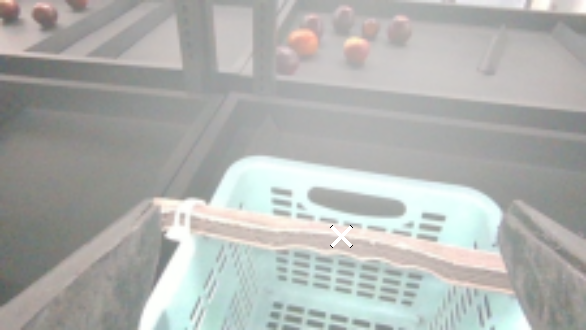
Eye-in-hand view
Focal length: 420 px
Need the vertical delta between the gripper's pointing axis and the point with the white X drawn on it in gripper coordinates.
10.2 centimetres down

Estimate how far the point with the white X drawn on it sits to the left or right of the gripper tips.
2.0 centimetres right

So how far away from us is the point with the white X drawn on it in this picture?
23.4 centimetres

